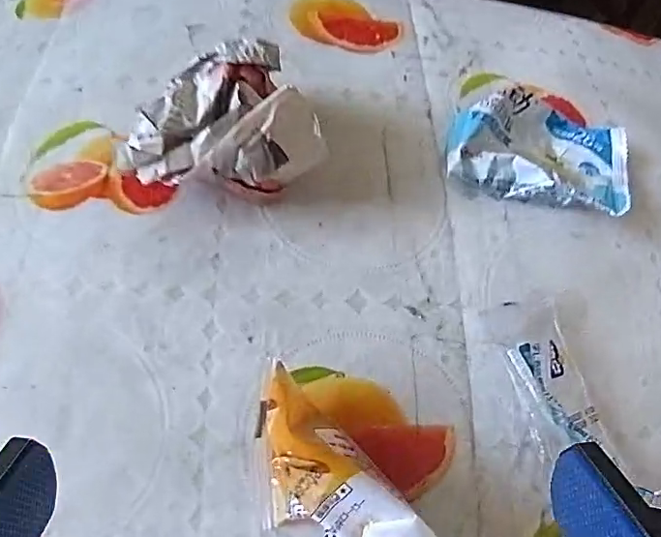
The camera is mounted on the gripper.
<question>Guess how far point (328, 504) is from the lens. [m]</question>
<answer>0.18 m</answer>
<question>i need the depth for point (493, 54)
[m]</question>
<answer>0.36 m</answer>
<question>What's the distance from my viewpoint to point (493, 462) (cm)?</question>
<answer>23 cm</answer>
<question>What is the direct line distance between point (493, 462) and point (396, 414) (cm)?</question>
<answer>5 cm</answer>
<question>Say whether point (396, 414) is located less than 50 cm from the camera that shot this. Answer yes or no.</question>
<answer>yes</answer>
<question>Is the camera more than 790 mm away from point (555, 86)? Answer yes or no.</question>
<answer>no</answer>
